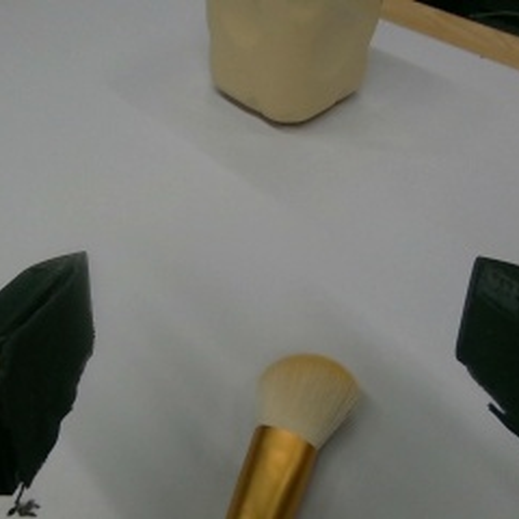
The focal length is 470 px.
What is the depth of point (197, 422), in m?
0.178
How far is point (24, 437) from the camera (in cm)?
6.9
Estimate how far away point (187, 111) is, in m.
0.306
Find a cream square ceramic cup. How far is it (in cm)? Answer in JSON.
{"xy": [288, 44], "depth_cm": 24.7}
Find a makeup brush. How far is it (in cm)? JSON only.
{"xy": [308, 386], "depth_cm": 16.4}
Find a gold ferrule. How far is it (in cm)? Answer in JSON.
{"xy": [271, 483], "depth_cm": 15.1}
